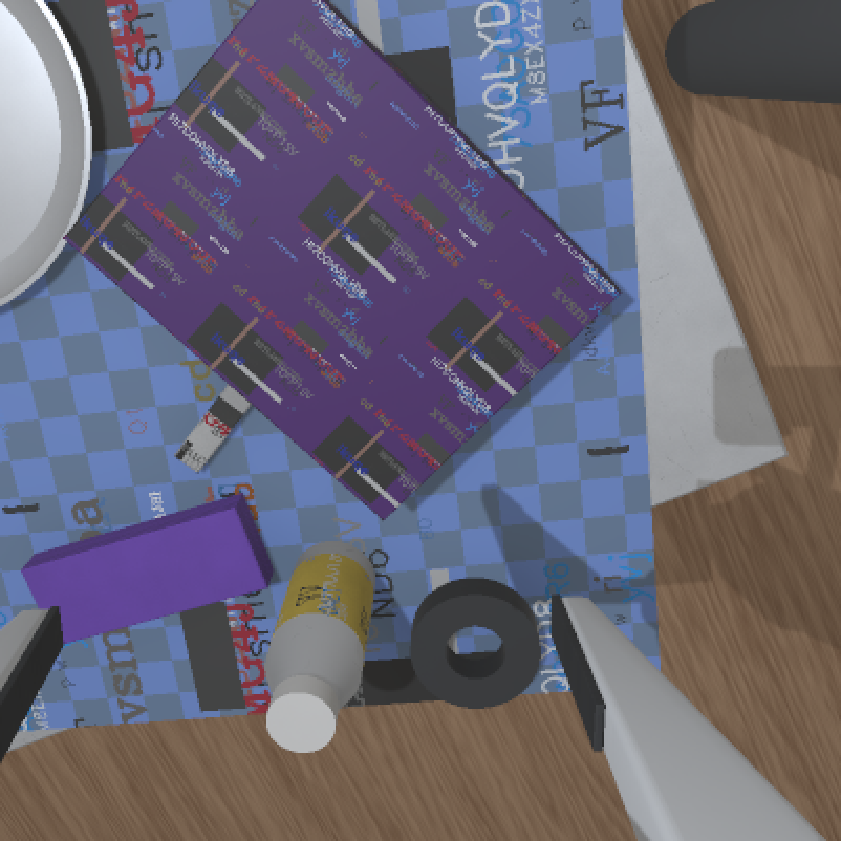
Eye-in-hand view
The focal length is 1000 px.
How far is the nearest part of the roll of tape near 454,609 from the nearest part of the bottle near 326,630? 26mm
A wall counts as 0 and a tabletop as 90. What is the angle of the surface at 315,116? 90 deg
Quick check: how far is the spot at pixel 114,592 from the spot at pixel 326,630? 143mm
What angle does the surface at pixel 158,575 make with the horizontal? 0 deg
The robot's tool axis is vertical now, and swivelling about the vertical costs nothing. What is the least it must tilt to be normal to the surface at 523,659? 0 deg
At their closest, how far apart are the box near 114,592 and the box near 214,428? 20mm
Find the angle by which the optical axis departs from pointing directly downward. 19 deg
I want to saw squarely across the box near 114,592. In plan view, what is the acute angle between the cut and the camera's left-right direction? 67 deg
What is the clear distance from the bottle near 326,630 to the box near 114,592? 11mm
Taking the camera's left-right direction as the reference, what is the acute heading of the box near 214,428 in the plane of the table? 52 deg
